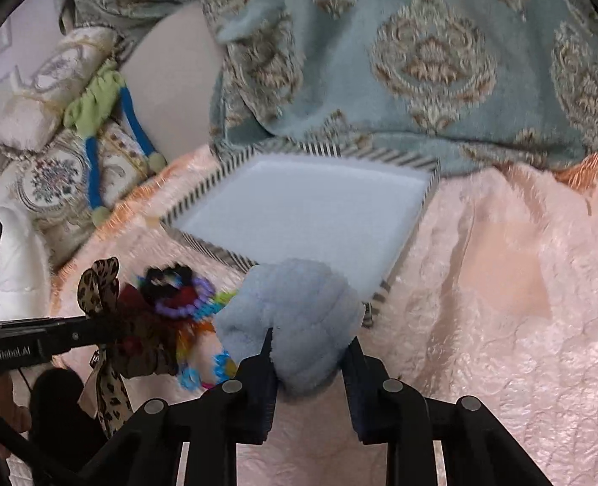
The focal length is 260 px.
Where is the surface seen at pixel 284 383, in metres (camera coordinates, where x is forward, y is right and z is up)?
(0.089, -0.006, -0.053)

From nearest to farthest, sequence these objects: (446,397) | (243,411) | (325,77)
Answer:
(243,411) < (446,397) < (325,77)

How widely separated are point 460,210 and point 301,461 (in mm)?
288

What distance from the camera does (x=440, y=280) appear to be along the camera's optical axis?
0.203 meters

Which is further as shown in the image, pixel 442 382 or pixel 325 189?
pixel 325 189

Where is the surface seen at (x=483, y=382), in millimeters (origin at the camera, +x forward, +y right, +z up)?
(126, 127, -92)

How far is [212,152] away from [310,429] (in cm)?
54.0

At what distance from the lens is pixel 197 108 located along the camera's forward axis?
0.609 metres

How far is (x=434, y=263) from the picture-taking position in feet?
0.718

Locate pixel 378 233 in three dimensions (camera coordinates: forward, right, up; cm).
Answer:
(26.1, 8.2, 1.0)

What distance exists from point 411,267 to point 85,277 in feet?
0.873

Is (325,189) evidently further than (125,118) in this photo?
No

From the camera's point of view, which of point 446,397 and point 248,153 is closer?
point 446,397

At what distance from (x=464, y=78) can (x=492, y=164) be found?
0.485ft

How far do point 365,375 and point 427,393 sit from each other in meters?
0.093

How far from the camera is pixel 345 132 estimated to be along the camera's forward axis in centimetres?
41.1

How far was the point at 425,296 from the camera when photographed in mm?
197

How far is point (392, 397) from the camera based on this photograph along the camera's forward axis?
0.216ft

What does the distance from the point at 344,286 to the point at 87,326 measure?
168 mm

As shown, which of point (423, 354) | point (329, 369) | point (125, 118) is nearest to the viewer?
point (329, 369)

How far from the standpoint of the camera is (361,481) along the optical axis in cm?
10.4

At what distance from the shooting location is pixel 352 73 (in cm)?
37.2

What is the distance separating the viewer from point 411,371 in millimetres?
153
